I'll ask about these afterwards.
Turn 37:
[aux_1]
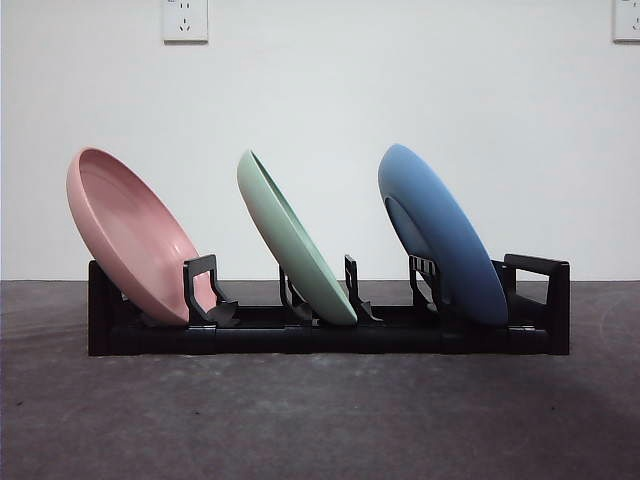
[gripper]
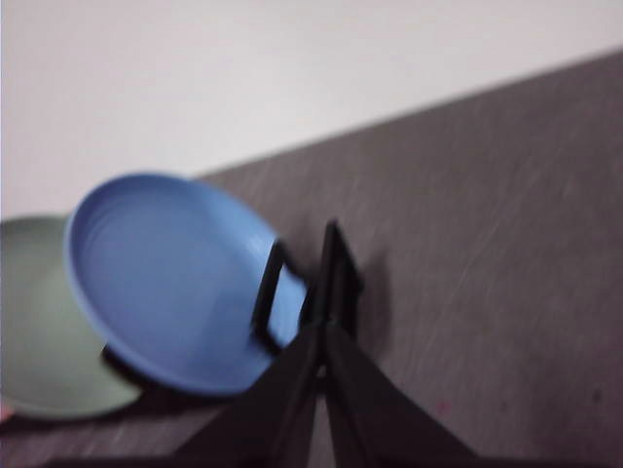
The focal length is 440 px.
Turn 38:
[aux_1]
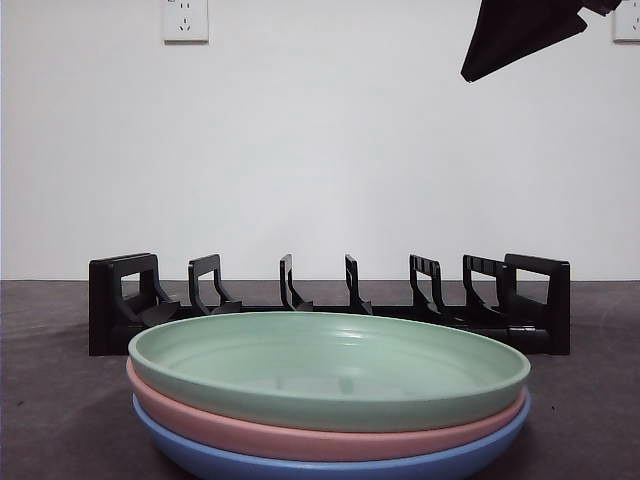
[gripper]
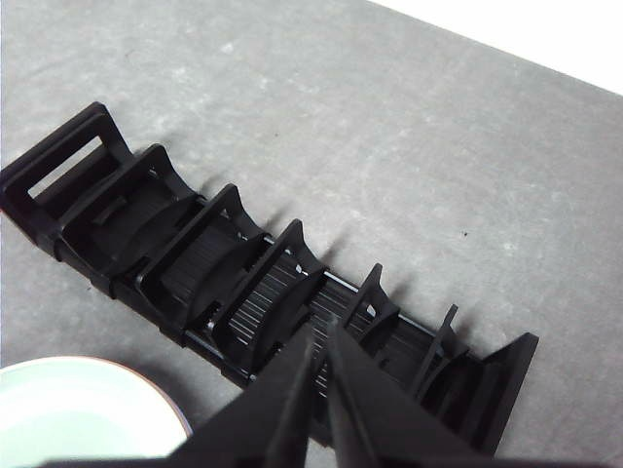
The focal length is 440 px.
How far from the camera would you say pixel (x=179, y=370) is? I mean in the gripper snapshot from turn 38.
Looks like 0.341 meters.
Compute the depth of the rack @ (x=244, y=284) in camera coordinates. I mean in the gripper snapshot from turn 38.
About 0.304 meters.
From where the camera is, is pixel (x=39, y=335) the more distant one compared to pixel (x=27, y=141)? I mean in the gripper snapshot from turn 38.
no
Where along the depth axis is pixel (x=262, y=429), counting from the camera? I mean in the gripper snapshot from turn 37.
Somewhere near 0.073 meters.
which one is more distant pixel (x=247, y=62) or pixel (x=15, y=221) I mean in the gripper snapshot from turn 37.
It would be pixel (x=247, y=62).
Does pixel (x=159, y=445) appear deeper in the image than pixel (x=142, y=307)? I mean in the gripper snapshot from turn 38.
no
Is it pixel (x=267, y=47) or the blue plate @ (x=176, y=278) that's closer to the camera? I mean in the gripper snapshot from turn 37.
The blue plate @ (x=176, y=278), by the look of it.
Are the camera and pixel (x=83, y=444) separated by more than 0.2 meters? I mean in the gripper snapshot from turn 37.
yes
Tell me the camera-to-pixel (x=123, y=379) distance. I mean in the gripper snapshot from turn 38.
I'd say 0.312 meters.
